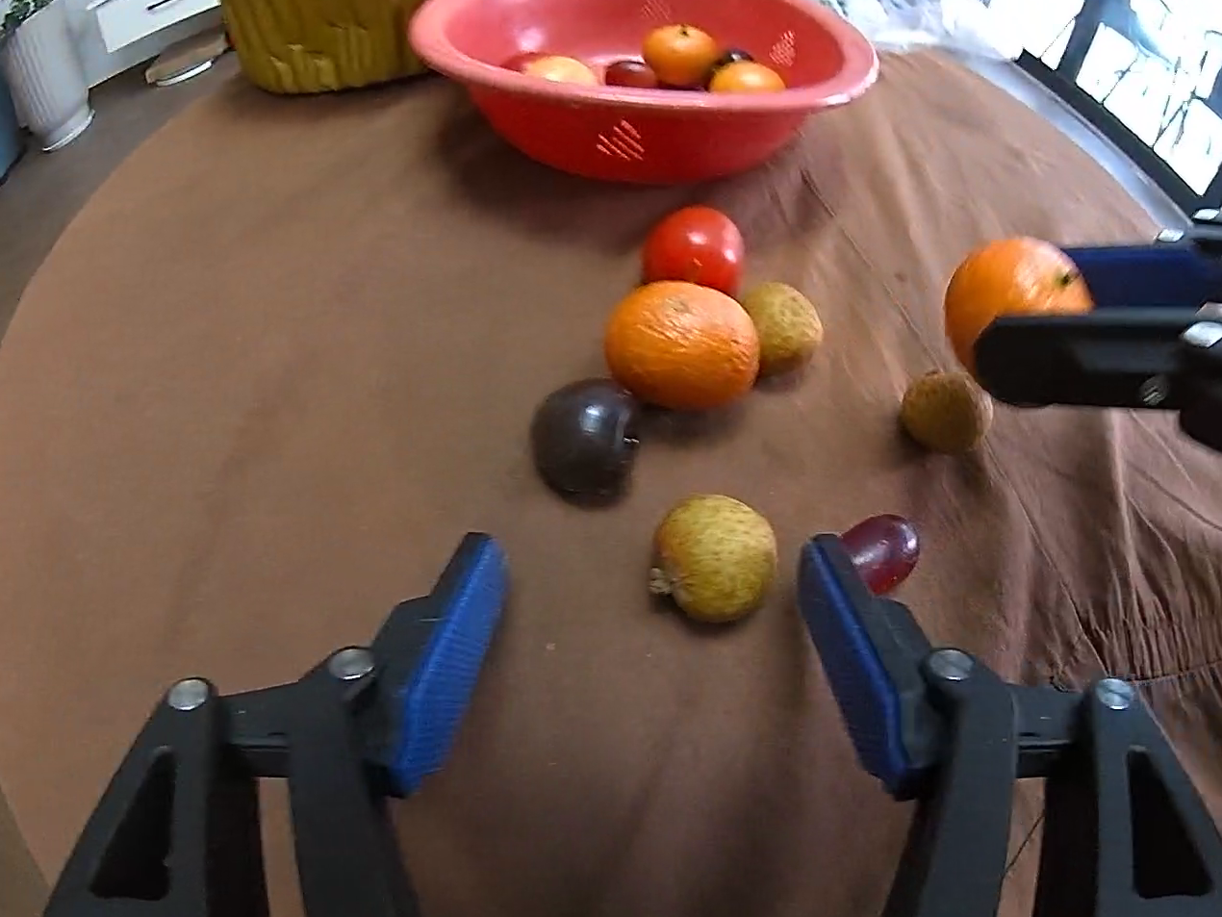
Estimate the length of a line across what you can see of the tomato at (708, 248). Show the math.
Real span: about 2.9 cm
Opposite edges: (647, 240), (743, 254)
Span in the image = sqrt((743 - 647)^2 + (254 - 240)^2) = 97 px
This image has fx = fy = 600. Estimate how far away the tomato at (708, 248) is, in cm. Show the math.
Distance = focal length * real span / span in the image = 600 * 2.9 / 97 = 17.9 cm
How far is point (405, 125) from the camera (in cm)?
24.2
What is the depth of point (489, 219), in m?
0.204
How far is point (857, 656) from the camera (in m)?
0.082
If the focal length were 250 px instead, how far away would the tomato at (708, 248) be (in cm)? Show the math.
Distance = focal length * real span / span in the image = 250 * 2.9 / 97 = 7.5 cm
